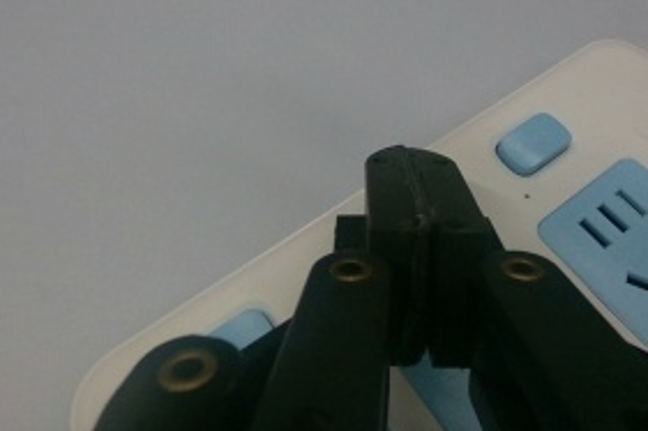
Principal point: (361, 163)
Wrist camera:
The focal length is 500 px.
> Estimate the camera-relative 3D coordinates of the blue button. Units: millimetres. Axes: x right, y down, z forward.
(43, -5, 122)
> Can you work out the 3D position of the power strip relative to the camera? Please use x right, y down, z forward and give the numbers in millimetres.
(65, -11, 128)
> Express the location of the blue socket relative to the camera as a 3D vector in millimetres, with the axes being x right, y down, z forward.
(62, 20, 109)
